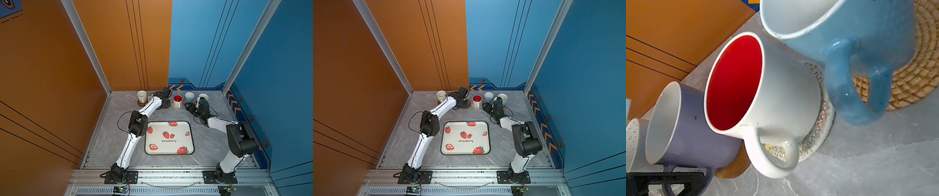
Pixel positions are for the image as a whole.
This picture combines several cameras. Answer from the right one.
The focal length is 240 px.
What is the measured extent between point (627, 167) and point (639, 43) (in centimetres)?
23.2

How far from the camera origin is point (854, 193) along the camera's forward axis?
0.633 ft

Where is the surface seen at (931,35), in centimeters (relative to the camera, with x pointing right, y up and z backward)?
(11.3, 4.4, -18.1)

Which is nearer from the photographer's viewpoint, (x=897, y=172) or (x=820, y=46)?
(x=820, y=46)

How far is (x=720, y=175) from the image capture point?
306mm

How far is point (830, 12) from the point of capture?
4.39 inches

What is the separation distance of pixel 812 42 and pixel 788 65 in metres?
0.073

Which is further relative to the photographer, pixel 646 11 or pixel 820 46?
pixel 646 11

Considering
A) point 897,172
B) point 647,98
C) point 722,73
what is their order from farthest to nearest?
point 647,98, point 722,73, point 897,172

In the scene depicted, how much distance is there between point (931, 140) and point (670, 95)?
267mm

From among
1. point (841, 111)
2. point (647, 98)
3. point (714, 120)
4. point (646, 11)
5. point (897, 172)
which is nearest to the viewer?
point (841, 111)

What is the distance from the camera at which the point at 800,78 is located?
8.14 inches

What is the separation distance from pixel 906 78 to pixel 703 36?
1.252ft

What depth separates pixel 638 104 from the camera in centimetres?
65.2

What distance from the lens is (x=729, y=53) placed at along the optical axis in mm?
225

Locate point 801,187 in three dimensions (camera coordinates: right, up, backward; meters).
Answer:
(0.017, -0.081, -0.230)

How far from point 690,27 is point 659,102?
0.640 ft

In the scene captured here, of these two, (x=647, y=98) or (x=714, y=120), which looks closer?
(x=714, y=120)

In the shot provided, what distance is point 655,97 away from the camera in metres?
0.631

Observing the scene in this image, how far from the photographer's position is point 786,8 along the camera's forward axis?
16.8 centimetres

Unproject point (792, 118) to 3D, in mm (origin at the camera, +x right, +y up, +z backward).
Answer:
(7, -15, -200)

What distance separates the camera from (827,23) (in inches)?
4.54

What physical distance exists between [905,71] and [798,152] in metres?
0.108
